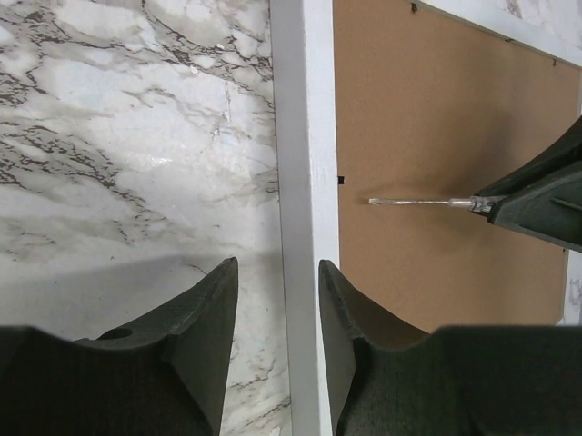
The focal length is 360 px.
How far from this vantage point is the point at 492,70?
0.279m

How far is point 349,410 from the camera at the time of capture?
68 millimetres

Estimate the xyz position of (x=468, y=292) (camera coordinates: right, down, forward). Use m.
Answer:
(0.145, 0.058, 0.294)

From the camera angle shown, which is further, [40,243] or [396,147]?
[396,147]

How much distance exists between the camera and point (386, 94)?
200mm

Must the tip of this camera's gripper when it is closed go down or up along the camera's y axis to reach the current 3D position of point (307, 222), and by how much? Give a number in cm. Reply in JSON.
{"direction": "up", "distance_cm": 1.9}

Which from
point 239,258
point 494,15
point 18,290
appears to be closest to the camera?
point 18,290

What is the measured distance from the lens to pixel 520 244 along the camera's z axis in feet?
1.169

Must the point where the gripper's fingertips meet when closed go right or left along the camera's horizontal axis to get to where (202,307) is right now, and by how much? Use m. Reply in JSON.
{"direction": "left", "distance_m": 0.017}

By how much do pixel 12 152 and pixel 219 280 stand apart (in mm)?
82

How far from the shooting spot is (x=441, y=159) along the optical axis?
24.5 centimetres

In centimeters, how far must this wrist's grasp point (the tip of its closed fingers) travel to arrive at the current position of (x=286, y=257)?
4.1

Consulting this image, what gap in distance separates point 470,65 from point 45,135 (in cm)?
26.7

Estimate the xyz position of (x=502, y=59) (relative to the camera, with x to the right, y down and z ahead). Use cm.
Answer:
(17.0, -13.3, 28.8)

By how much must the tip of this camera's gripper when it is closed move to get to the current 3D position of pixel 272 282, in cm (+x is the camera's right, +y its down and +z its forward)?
(-0.5, 1.3, 4.2)

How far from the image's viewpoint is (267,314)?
7.54 inches

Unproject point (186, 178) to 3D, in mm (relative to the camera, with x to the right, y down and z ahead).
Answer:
(-47, -19, 156)

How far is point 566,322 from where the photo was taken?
571 millimetres

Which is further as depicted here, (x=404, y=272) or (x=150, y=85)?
(x=404, y=272)

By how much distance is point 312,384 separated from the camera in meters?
0.189

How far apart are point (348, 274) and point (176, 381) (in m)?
0.137

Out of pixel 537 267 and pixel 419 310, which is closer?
pixel 419 310

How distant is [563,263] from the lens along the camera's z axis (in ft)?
1.479

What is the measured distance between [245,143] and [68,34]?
3.09 inches

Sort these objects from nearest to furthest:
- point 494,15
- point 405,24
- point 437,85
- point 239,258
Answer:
1. point 239,258
2. point 405,24
3. point 437,85
4. point 494,15

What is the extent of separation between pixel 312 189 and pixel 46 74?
11.1 centimetres

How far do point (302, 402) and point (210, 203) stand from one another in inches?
4.87
